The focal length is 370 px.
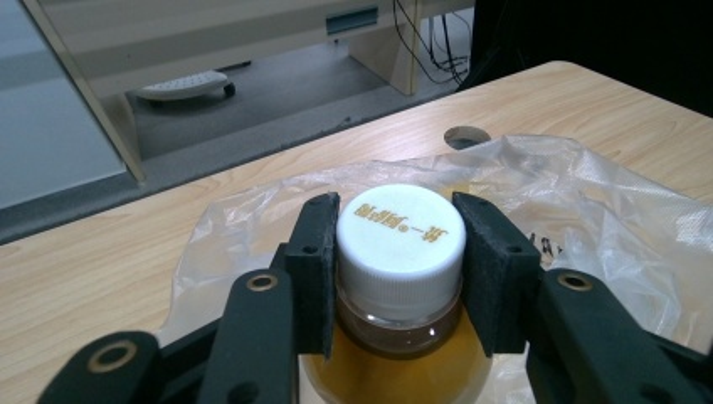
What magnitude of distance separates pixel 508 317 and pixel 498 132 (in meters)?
0.363

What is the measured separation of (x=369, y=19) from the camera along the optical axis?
1.370 meters

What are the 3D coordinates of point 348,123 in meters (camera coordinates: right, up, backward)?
(-0.034, 0.329, -1.531)

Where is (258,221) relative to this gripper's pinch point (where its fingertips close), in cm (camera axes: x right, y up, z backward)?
(-6.9, -0.4, -10.4)

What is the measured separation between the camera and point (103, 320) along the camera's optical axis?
254 mm

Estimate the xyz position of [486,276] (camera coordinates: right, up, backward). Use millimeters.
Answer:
(27, -15, -76)

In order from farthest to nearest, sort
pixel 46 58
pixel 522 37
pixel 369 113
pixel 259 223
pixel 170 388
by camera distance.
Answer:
pixel 369 113, pixel 522 37, pixel 46 58, pixel 259 223, pixel 170 388

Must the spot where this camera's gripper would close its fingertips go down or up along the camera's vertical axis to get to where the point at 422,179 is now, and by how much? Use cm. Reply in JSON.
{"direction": "up", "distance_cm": 2.2}

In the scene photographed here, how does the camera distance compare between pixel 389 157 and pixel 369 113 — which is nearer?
pixel 389 157

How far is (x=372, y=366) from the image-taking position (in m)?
0.079

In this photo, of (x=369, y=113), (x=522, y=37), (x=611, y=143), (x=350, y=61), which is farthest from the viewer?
(x=350, y=61)

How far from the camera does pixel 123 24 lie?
1.028m

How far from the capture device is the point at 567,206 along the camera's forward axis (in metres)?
0.242

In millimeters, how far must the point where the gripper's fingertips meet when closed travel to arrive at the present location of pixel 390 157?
271

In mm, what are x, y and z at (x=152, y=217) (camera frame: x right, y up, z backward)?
(-183, -14, -325)

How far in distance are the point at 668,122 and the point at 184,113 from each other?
172.2 cm

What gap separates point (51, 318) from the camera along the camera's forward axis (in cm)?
25.7

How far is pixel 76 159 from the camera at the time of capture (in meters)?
1.174

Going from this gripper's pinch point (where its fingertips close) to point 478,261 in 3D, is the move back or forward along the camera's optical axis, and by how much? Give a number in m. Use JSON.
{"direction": "back", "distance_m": 0.035}

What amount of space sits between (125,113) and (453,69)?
142.9 centimetres

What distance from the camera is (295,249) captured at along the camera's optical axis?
0.241ft

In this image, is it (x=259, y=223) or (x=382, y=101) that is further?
(x=382, y=101)

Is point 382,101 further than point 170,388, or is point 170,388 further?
point 382,101

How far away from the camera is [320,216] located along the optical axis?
89mm

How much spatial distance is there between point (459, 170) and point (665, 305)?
0.461ft

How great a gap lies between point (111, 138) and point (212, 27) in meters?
0.493

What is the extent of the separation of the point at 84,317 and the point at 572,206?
34.5 centimetres
